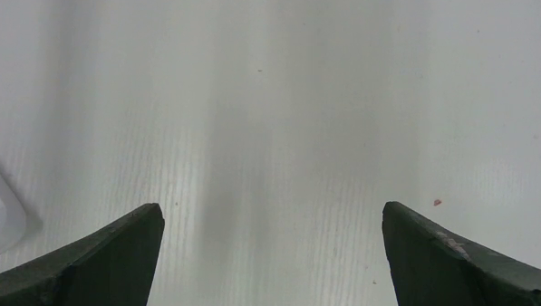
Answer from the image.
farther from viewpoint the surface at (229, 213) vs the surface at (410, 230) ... The surface at (229, 213)
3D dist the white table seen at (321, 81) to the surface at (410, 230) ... 18.2 cm
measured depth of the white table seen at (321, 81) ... 28.2 cm
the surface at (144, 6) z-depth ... 27.5 cm
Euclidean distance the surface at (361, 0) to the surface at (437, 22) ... 6.0 cm
